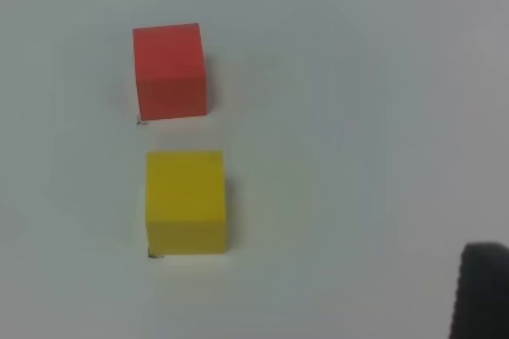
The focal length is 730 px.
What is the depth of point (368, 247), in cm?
37.6
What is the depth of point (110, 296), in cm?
36.7
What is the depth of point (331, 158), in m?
0.411
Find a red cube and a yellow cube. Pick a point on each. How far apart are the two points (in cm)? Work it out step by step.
Red cube: pixel (167, 69), depth ≈ 40.7 cm
Yellow cube: pixel (188, 201), depth ≈ 35.8 cm
Offset in the image plane ≈ 6.8 cm
Depth offset = 40.7 − 35.8 = 4.9 cm
Total distance = √(offset in the image plane² + depth offset²) = √(6.8² + 4.9²) = 8.4 cm
